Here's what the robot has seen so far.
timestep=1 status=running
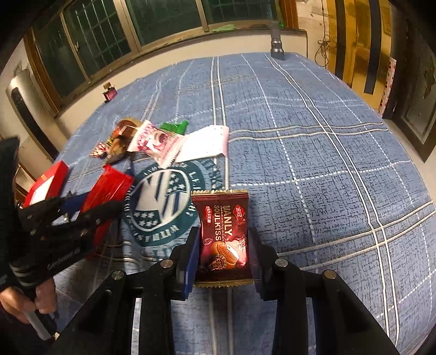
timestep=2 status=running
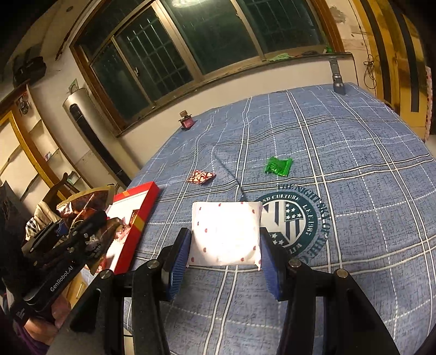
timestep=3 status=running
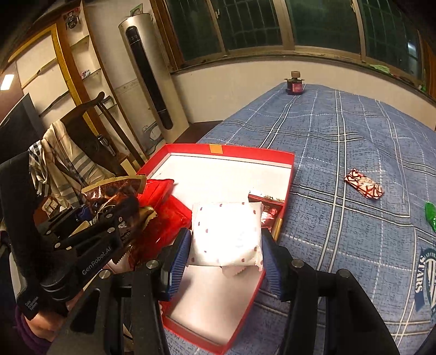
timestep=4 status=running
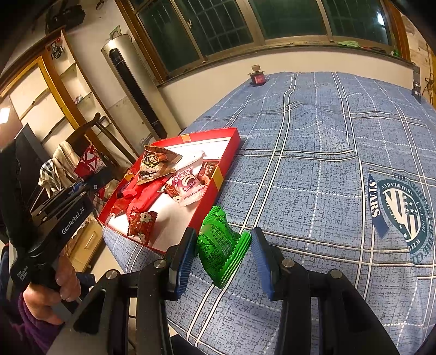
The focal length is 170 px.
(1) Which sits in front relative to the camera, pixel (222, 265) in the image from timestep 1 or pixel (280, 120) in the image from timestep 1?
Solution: Pixel (222, 265) in the image from timestep 1 is nearer.
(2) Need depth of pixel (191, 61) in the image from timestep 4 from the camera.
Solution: 1.46 m or so.
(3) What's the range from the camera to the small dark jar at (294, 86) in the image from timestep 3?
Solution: Roughly 0.48 m from the viewpoint.
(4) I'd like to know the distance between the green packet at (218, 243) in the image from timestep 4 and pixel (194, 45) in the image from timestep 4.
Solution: Somewhere around 1.91 m.
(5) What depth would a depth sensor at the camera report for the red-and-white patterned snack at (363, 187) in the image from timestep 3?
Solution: About 0.19 m from the camera.
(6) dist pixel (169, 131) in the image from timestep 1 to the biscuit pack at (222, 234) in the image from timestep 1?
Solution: I'd say 0.17 m.
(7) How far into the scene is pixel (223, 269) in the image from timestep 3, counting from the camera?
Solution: About 0.15 m.
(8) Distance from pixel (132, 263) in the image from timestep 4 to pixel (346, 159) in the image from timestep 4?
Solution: Just about 0.38 m.
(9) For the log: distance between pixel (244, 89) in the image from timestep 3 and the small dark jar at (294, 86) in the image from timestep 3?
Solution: Roughly 1.08 m in a straight line.
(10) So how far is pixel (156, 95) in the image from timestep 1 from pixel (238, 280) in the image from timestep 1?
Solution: Best guess: 0.41 m.
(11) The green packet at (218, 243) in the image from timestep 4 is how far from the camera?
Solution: Looks like 0.11 m.
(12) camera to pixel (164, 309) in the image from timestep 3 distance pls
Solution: It's roughly 0.14 m from the lens.
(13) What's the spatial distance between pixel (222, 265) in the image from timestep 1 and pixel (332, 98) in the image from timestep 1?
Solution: roughly 0.33 m
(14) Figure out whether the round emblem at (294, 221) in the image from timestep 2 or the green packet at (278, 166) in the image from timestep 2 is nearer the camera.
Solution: Should be the round emblem.
